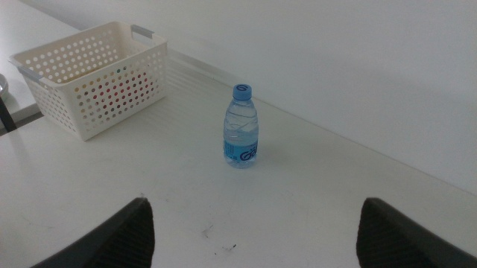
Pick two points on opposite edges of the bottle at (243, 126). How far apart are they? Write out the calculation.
True size: about 6.1 cm
Edge pixels: (223, 126), (258, 126)
Size in the image = 258 - 223 = 35 px
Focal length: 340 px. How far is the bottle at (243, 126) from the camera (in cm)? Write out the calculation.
Distance = focal length * true size / size in the image = 340 * 6.1 / 35 = 59.3 cm
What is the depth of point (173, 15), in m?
0.892
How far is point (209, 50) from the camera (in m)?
0.870
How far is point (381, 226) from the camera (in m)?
0.101
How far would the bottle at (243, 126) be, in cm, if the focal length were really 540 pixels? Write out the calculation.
Distance = focal length * true size / size in the image = 540 * 6.1 / 35 = 94.1 cm
